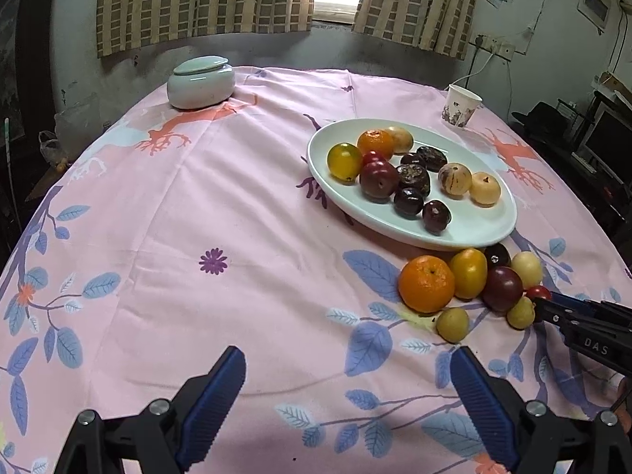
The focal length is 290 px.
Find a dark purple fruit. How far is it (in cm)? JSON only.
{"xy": [436, 216], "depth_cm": 26.1}
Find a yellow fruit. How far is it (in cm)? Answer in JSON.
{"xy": [468, 265], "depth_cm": 22.2}
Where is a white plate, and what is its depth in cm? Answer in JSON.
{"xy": [475, 226], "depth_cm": 29.8}
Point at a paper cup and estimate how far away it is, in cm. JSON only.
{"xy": [462, 102], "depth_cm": 45.4}
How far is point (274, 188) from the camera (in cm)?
29.2
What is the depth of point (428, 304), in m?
0.209
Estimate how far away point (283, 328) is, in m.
0.196
